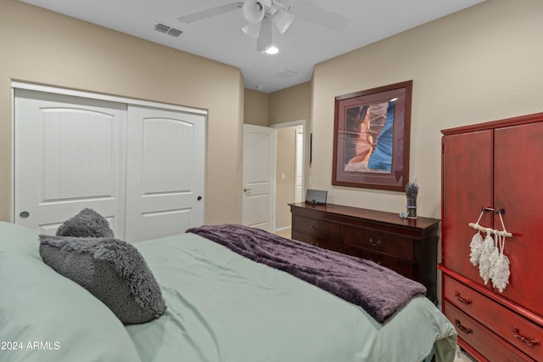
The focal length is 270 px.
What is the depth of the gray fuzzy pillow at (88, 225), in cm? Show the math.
Endpoints: (55, 233), (114, 234)
Actual size ≈ 30.3 cm
Apparent size = √((114 - 55)² + (234 - 233)²) = 59 px
Depth = focal length · actual size / apparent size = 270 · 30.3 / 59 = 138.7 cm
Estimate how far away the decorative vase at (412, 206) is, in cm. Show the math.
Endpoints: (411, 197), (411, 218)
Actual size ≈ 20.1 cm
Apparent size = 218 - 197 = 21 px
Depth = focal length · actual size / apparent size = 270 · 20.1 / 21 = 258.4 cm
